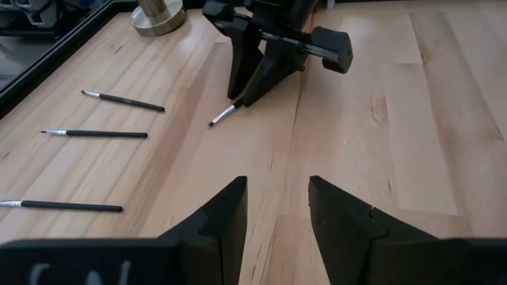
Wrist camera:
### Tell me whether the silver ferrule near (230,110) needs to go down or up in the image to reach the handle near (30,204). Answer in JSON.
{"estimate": "down"}

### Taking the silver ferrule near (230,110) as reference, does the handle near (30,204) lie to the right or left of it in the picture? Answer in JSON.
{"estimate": "left"}

